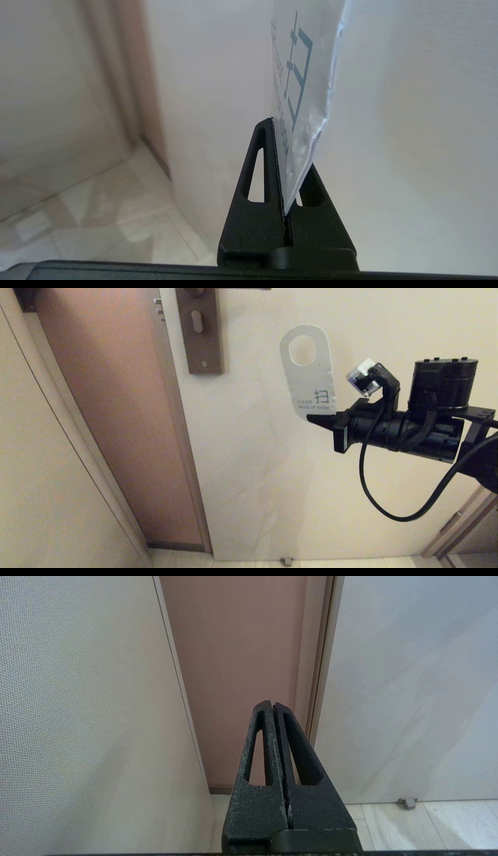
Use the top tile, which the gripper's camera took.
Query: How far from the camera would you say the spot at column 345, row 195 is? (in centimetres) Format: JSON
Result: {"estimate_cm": 21}
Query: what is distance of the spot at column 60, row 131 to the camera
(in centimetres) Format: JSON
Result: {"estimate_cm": 68}
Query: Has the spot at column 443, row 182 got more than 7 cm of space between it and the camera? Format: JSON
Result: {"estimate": true}
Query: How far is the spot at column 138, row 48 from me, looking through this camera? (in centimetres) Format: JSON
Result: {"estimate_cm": 57}
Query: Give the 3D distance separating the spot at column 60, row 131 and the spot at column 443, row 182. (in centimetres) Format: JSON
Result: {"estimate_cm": 84}
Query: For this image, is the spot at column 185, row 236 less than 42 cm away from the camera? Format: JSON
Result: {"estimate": false}
